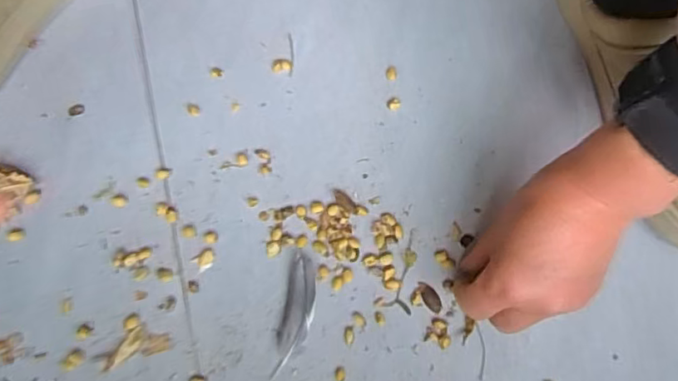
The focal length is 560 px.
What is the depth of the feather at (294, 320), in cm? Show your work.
Edges: (301, 248), (277, 374)
Actual size ~ 8.6 cm
Apparent size = sqrt((301 - 277)**2 + (374 - 248)**2) = 128 px
Depth = focal length * actual size / apparent size = 560 * 8.6 / 128 = 37.6 cm
